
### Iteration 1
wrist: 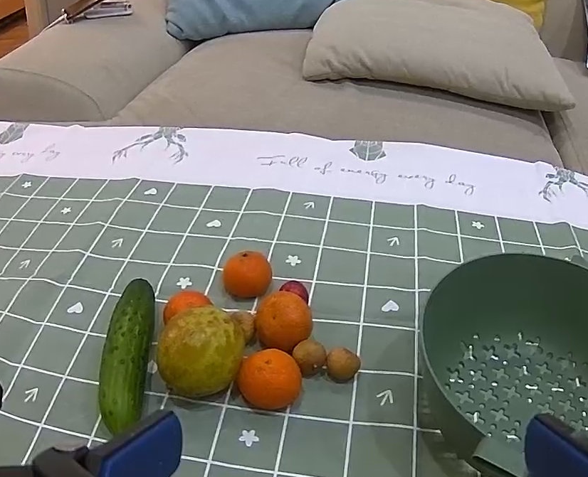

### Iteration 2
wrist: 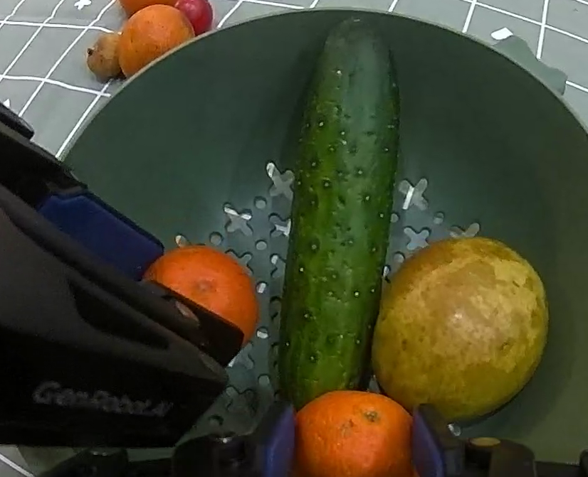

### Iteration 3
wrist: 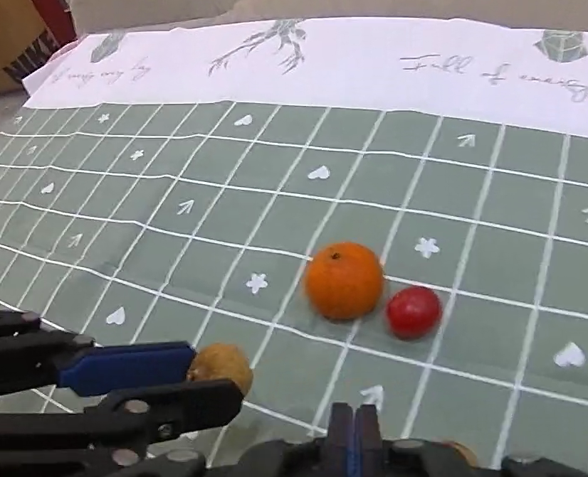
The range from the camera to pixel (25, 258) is 44.1 centimeters.
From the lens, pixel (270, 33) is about 55.2 centimeters away.
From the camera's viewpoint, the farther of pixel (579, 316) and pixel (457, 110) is pixel (457, 110).
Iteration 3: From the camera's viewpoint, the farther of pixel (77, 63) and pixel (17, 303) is pixel (77, 63).
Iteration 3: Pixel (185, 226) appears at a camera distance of 39.4 centimeters.
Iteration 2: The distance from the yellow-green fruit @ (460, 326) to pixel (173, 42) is 20.6 centimeters.
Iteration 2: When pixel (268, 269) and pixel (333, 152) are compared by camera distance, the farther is pixel (268, 269).
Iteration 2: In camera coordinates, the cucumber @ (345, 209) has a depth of 18.1 centimeters.
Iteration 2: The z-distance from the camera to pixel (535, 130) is 18.7 centimeters.
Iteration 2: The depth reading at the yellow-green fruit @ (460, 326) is 15.7 centimeters.
